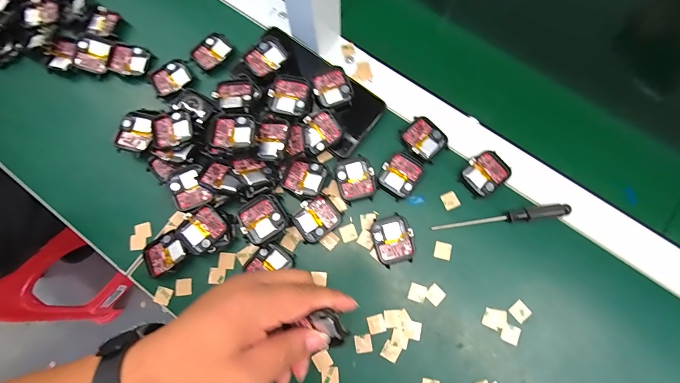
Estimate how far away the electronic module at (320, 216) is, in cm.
32.3
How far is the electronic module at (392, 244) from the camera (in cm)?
31.6
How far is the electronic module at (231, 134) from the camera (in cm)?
31.3
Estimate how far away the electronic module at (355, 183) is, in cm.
33.0
